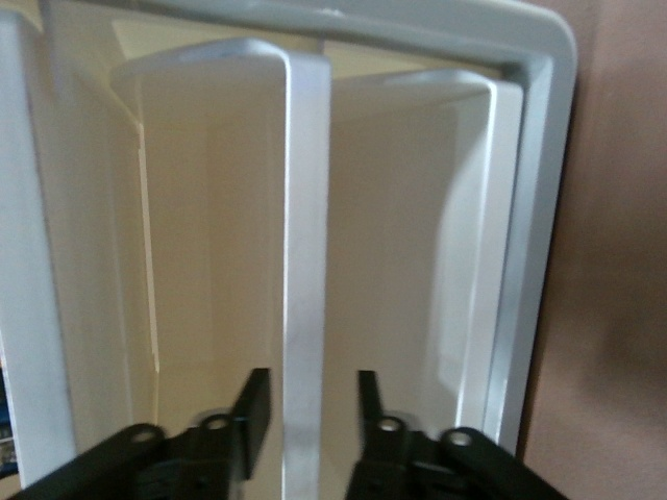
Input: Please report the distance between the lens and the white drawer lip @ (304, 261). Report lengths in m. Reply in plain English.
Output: Around 0.11 m.
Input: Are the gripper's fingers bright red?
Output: No, the gripper's fingers are black.
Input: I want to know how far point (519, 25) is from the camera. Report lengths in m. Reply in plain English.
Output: Depth: 0.12 m.
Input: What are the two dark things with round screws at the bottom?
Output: Gripper fingers
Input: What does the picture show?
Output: A close view of pale, open bin-like compartments in a light grey frame beside a brown surface, with two dark gripper fingers in front.
